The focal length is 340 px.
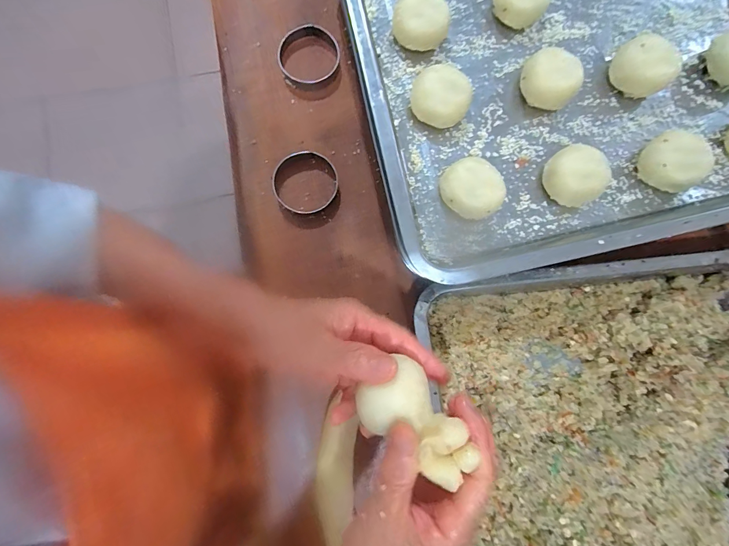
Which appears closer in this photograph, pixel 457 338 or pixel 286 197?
pixel 457 338

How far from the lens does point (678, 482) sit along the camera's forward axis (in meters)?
0.290

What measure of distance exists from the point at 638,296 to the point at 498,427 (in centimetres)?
19.9

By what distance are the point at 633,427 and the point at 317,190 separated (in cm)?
38.2

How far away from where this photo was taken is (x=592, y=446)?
0.310 metres

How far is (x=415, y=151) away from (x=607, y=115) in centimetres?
19.1

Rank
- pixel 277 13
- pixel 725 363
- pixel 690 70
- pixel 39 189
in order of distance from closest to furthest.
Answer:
pixel 39 189
pixel 725 363
pixel 690 70
pixel 277 13

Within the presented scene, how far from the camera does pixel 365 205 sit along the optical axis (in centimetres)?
37.2

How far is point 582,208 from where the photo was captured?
12.62 inches

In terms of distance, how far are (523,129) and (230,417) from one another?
426 millimetres

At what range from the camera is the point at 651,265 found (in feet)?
1.056

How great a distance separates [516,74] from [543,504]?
0.397m

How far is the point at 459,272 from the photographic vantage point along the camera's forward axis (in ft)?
0.892

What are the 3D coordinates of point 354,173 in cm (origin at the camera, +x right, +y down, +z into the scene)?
(-1.0, -10.9, 37.6)

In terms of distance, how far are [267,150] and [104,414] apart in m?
0.284

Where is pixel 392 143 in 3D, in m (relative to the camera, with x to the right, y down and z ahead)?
(0.023, -0.105, 0.277)

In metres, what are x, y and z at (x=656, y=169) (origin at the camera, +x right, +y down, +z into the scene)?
(0.259, -0.092, 0.305)

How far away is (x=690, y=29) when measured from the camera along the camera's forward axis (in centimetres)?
34.5

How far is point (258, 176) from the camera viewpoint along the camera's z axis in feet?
1.216

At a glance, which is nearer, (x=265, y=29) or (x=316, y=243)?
(x=316, y=243)

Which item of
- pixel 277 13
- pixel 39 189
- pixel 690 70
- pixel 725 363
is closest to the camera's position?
pixel 39 189

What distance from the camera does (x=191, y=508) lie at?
0.824 ft

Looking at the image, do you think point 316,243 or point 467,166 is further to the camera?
point 316,243
